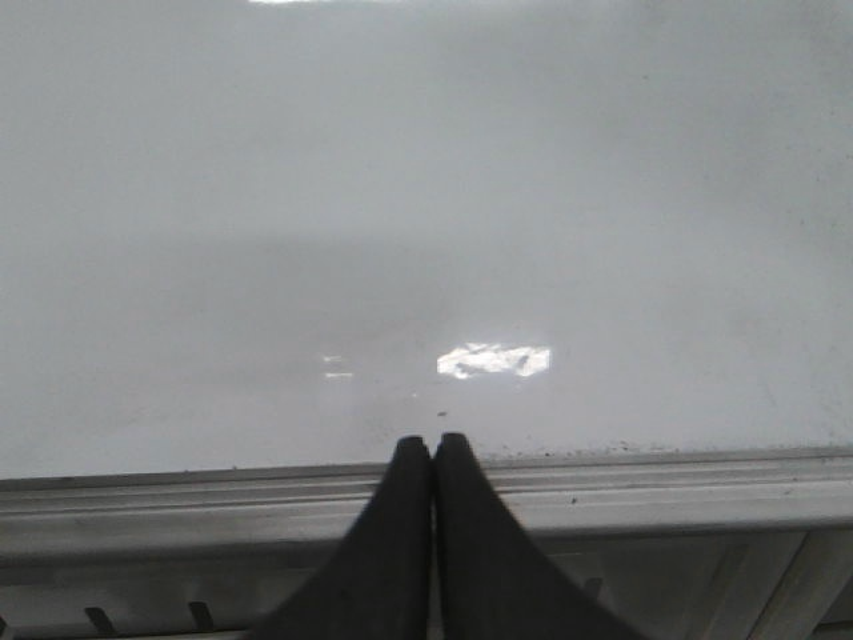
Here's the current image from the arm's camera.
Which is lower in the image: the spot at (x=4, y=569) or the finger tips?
the spot at (x=4, y=569)
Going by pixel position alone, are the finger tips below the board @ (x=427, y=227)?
yes
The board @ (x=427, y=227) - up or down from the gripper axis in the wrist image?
up
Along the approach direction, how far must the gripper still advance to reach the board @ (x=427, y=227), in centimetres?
8.2 cm
